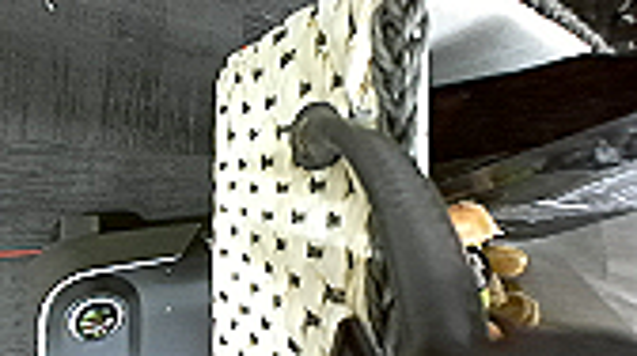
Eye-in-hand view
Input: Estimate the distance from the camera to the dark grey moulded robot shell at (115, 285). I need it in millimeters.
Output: The photo places the dark grey moulded robot shell at (115, 285) at a depth of 422 mm.
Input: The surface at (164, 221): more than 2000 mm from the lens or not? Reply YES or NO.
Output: NO
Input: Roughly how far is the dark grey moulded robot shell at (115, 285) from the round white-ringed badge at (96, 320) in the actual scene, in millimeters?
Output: Straight-line distance, the dark grey moulded robot shell at (115, 285) to the round white-ringed badge at (96, 320): 42 mm.
